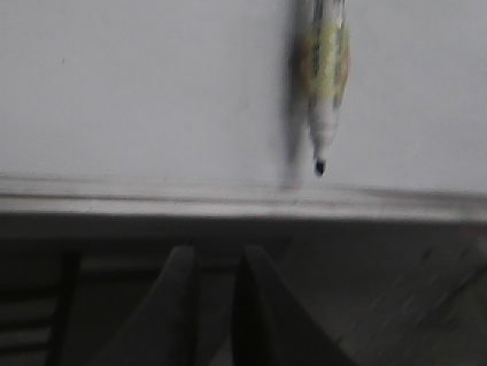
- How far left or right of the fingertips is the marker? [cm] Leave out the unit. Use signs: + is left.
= -5.7
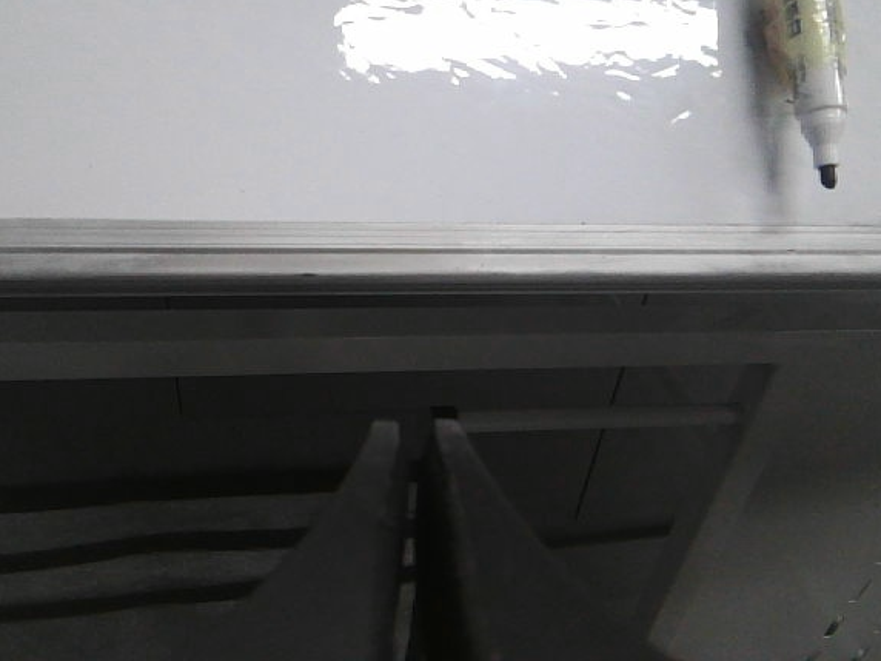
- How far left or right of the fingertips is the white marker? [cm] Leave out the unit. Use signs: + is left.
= -13.2
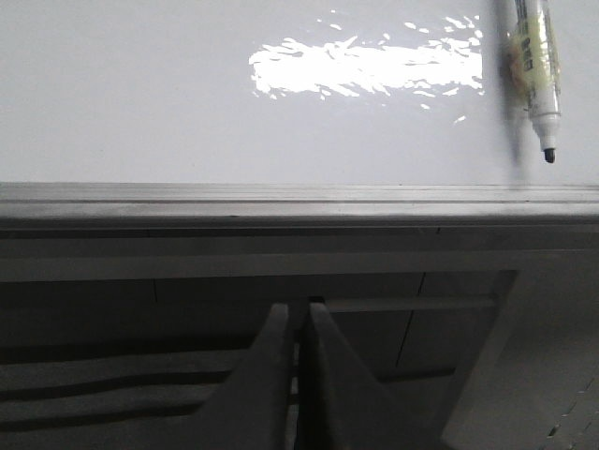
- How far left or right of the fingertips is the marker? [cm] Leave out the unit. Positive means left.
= -13.2
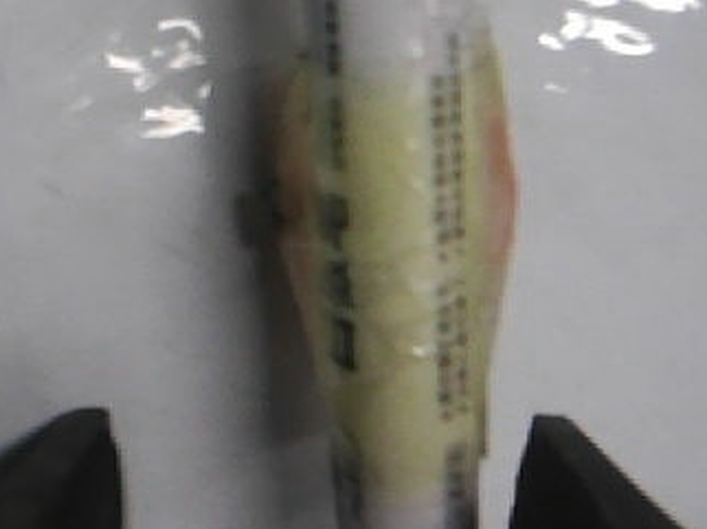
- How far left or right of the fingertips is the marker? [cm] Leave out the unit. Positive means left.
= -0.7
